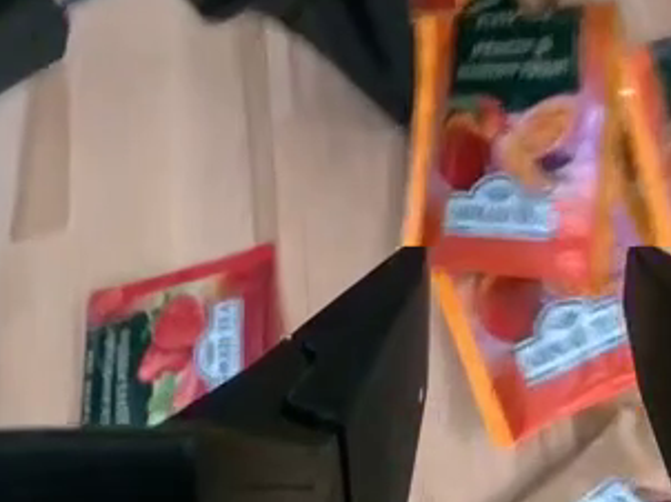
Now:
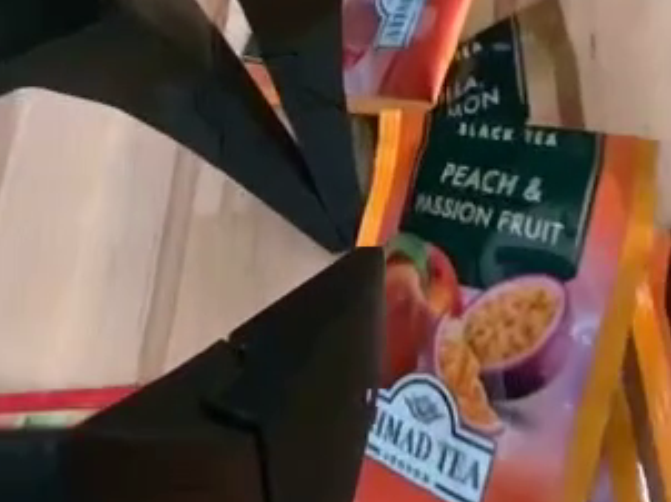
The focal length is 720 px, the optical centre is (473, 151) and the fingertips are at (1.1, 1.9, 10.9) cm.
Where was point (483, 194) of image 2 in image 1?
[507, 56]
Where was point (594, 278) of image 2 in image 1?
[592, 88]
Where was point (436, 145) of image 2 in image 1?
[465, 35]
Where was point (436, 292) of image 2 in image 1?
[488, 124]
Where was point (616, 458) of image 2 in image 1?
[624, 187]
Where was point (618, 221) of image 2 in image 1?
[598, 53]
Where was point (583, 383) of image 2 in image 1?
[598, 148]
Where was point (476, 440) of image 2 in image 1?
[537, 200]
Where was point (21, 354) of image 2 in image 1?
[139, 250]
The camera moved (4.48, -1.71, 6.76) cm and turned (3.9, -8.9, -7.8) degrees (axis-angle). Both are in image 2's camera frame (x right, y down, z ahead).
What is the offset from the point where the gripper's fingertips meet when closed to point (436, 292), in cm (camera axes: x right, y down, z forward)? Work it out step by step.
Match in image 1: (488, 124)
Lens distortion: small
With the camera's turn undone = (488, 124) rotated by (-3.9, 8.9, 7.8) degrees = (601, 183)
Parallax in x = 601 − 436 = 165 px
Pixels from centre = 601 − 473 = 128 px
Depth = (focal length × move right − pixels from centre × move ahead) / parallax = (720 × 4.48 − 128 × 6.76) / 165 = (3225.6 − 865.28) / 165 = 2360.32 / 165 = 14.3 cm
Right of the camera = (x − centre x) × depth / focal length = (436 − 473) × 14.3 / 720 = -0.7 cm
Down from the camera = (y − centre y) × depth / focal length = (292 − 151) × 14.3 / 720 = 2.8 cm
From the fingertips = (right, down, depth) − fingertips = (-0.7, 2.8, 14.3) − (1.1, 1.9, 10.9) = (-1.8, 0.9, 3.4) cm
Is that point where the fingertips would close? no
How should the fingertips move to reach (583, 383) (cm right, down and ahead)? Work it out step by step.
Match in image 1: (598, 148)
Lens distortion: small
With the camera's turn undone = (598, 148) rotated by (-3.9, 8.9, 7.8) degrees = (713, 223)
Parallax in y = 223 − 383 = -160 px
Pixels from centre = 223 − 151 = 72 px
Depth = (focal length × move down − pixels from centre × move ahead) / parallax = (720 × (-1.71) − 72 × 6.76) / (-160) = (-1231.2 − 486.72) / (-160) = -1717.92 / (-160) = 10.7 cm
Right of the camera = (x − centre x) × depth / focal length = (583 − 473) × 10.7 / 720 = 1.6 cm
Down from the camera = (y − centre y) × depth / focal length = (383 − 151) × 10.7 / 720 = 3.4 cm
From the fingertips = (right, down, depth) − fingertips = (1.6, 3.4, 10.7) − (1.1, 1.9, 10.9) = (0.5, 1.5, -0.2) cm
Is that point where the fingertips would close? maybe
